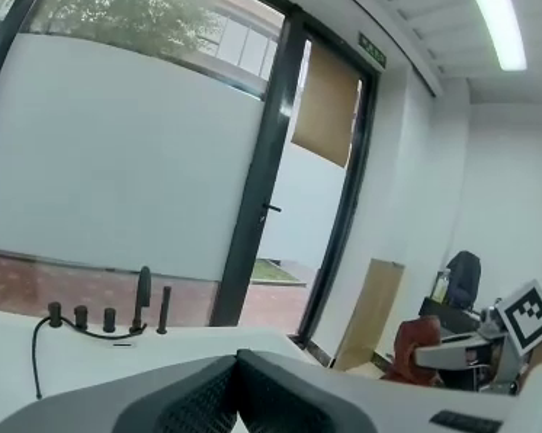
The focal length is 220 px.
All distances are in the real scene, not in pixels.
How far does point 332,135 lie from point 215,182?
0.95 metres

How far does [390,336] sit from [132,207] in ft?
7.59

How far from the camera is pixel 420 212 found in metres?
1.81

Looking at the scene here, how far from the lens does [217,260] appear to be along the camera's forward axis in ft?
4.16

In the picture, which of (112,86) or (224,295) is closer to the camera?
(112,86)

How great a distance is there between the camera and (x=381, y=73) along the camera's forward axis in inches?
69.41

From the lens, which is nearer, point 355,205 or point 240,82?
point 240,82

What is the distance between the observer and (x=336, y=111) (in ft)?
5.28

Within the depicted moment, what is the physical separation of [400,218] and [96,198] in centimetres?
203.8

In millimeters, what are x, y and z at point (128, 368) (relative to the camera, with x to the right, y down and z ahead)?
(-492, 535, 559)

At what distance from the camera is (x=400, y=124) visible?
1607mm

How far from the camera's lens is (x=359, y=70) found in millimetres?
1708

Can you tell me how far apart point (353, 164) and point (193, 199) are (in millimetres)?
1281

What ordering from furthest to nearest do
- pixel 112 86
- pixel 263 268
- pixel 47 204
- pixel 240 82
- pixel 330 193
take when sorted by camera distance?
1. pixel 330 193
2. pixel 263 268
3. pixel 240 82
4. pixel 112 86
5. pixel 47 204

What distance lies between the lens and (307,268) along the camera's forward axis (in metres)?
1.72

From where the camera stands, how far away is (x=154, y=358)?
2.022 feet

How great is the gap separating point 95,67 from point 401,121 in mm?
2003

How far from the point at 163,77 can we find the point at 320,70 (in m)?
1.08

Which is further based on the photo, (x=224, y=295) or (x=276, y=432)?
(x=224, y=295)

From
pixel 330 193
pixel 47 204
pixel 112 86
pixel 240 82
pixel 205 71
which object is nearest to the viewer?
pixel 47 204

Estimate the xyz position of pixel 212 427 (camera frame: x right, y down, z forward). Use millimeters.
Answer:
(-22, 92, 67)

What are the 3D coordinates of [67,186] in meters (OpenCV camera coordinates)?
(-0.940, -0.177, 0.776)

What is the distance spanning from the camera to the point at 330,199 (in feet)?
5.56
